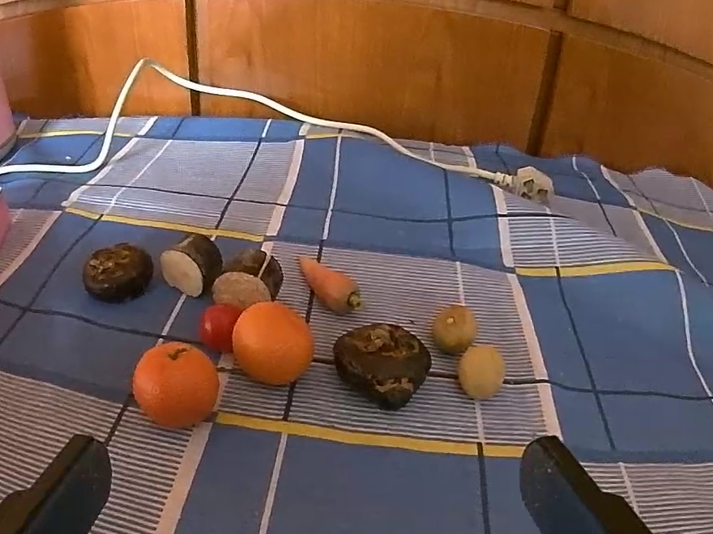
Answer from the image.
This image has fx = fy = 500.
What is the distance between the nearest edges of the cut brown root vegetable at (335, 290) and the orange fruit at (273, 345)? 44 mm
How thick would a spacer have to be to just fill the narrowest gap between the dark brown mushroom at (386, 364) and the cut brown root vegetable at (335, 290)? 36 mm
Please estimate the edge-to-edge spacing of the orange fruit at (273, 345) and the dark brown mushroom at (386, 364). 13 mm
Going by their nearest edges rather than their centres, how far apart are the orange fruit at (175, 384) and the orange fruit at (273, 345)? 18 mm
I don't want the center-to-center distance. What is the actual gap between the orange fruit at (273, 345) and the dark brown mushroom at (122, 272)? 80 mm
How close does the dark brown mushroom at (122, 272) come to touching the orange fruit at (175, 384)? 77 mm
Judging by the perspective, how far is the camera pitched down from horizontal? 35°
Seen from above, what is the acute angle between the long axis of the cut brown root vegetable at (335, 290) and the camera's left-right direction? 55°
